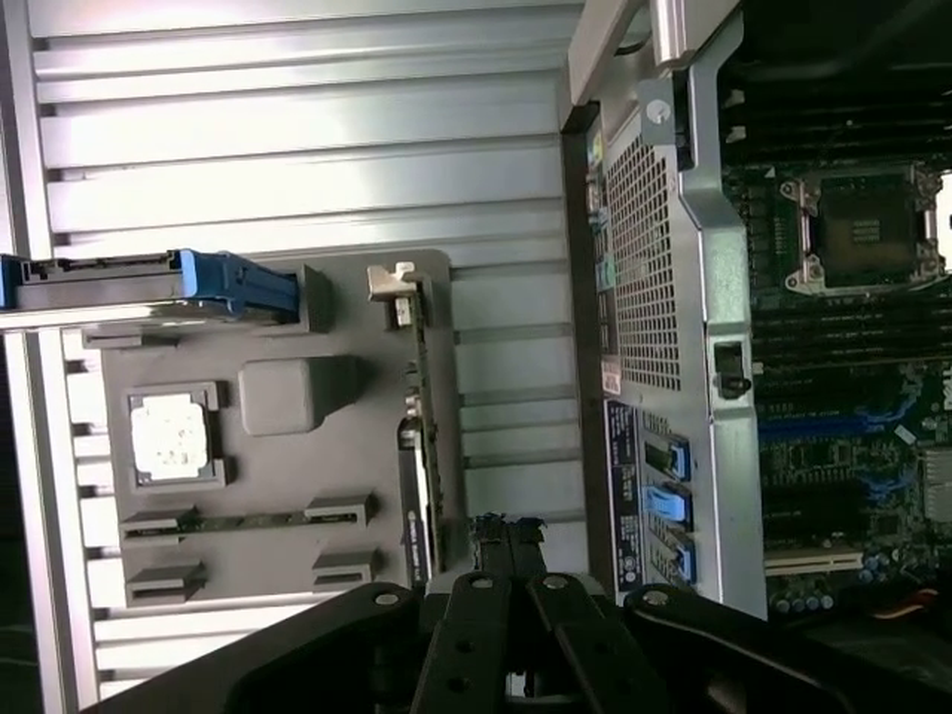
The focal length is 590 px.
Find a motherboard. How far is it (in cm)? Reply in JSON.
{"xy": [851, 290], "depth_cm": 34.9}
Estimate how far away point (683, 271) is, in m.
0.216
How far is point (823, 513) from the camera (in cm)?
35.6
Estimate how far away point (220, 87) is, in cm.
36.1
